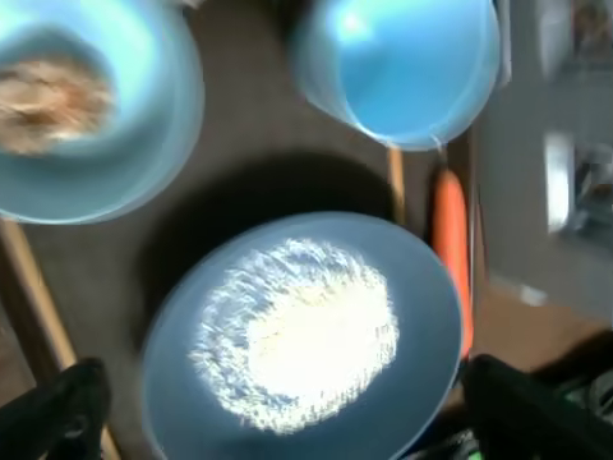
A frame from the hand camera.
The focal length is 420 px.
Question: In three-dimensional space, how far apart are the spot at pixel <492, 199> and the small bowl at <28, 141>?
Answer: ~0.283 m.

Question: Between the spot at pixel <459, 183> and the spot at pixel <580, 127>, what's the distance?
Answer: ~0.082 m.

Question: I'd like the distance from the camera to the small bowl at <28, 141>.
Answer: ~0.186 m.

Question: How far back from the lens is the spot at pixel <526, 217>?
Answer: ~0.273 m.

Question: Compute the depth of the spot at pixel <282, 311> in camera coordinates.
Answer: ~0.282 m.

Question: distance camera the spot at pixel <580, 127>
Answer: ~0.218 m.

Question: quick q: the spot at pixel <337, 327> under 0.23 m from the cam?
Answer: No.

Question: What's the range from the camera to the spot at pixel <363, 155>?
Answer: ~0.266 m.

